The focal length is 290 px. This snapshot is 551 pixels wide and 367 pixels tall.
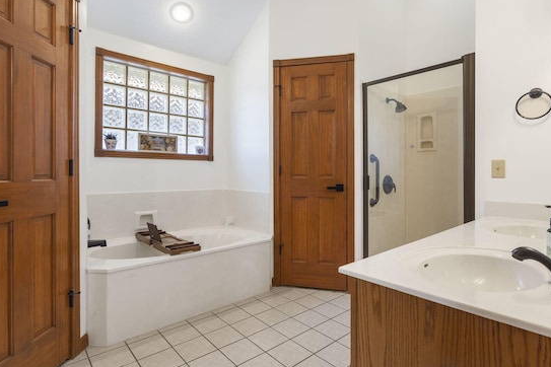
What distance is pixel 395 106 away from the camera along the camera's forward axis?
2.71 meters

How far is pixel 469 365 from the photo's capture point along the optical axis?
65 centimetres

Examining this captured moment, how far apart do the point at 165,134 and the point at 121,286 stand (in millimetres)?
1741

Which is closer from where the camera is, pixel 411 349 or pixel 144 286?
pixel 411 349

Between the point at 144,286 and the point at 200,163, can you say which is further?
the point at 200,163

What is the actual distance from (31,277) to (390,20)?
11.4 feet

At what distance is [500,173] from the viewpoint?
174cm

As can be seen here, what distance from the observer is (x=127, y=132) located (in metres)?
2.91

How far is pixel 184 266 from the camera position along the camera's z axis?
7.27 ft

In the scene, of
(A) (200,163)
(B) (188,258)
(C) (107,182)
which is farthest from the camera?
(A) (200,163)

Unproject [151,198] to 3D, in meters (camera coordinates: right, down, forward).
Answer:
(-1.25, 0.15, 2.95)

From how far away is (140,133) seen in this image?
118 inches

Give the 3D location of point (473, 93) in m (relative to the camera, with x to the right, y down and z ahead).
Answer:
(1.27, -0.58, 1.84)

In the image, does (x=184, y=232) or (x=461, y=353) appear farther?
(x=184, y=232)

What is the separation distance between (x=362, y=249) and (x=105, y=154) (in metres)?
2.54

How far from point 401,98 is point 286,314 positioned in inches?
84.6

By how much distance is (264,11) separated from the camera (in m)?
2.91

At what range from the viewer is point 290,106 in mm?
2776

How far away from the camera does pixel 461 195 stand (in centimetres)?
223

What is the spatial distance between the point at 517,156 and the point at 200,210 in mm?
2829

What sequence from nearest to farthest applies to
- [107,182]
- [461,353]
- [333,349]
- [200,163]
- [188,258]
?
[461,353] → [333,349] → [188,258] → [107,182] → [200,163]

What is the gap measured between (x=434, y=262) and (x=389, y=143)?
1.93 metres

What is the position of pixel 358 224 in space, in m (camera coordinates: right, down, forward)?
(0.75, 0.37, 2.62)
